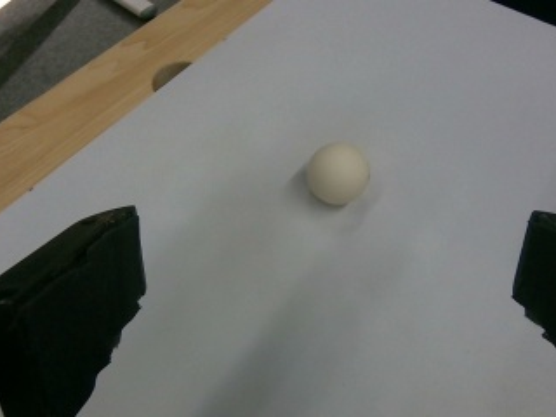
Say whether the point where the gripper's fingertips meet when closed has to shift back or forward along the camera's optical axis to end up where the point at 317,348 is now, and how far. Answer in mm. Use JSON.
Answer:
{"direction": "forward", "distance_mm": 100}

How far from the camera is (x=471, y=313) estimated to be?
0.220 m

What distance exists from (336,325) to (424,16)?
30.8cm

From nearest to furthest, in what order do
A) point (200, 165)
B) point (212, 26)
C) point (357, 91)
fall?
point (200, 165)
point (357, 91)
point (212, 26)

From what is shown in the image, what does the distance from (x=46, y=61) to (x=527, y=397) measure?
1.518m

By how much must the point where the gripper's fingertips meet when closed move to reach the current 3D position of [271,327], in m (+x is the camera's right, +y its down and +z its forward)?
(-0.018, 0.061, 0.106)

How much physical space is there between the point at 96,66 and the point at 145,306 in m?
0.250

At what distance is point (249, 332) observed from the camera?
218mm

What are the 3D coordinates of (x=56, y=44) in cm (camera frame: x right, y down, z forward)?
(-75.4, -56.0, 131.0)

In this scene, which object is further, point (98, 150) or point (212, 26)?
point (212, 26)

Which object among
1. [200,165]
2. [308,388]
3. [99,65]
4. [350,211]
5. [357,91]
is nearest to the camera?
[308,388]

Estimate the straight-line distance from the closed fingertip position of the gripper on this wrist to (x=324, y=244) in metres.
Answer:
0.133

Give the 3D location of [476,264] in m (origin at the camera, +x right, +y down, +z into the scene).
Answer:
(0.127, 0.036, 0.234)

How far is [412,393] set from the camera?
7.87 inches

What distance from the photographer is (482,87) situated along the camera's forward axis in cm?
31.0

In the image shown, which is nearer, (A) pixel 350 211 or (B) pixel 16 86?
(A) pixel 350 211

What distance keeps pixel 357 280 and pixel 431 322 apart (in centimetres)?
4.9

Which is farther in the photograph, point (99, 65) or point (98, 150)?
point (99, 65)

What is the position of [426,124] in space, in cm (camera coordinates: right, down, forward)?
(11.7, -6.6, 29.1)

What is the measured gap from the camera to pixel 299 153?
0.279 meters

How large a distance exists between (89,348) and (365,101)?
280 mm

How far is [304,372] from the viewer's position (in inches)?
8.14

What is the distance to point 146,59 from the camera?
0.362m

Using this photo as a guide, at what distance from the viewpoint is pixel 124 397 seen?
8.00 inches

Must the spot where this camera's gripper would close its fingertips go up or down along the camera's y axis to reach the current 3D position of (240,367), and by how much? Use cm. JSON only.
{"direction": "down", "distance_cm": 8.0}

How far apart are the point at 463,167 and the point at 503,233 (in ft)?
0.182

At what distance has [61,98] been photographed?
1.117 feet
